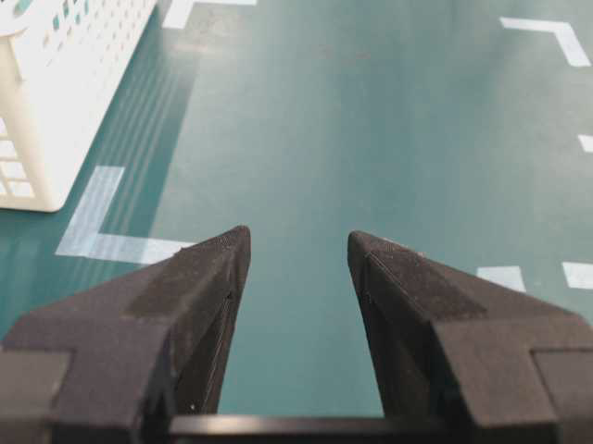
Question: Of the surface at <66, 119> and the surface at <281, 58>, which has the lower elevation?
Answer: The surface at <281, 58>.

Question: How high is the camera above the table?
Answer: 254 mm.

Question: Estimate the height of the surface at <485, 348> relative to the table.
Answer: 200 mm.

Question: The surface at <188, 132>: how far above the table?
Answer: 0 mm.

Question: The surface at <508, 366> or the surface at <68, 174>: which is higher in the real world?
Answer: The surface at <508, 366>.

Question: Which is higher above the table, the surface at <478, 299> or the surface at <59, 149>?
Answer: The surface at <478, 299>.

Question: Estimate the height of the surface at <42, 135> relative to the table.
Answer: 61 mm.

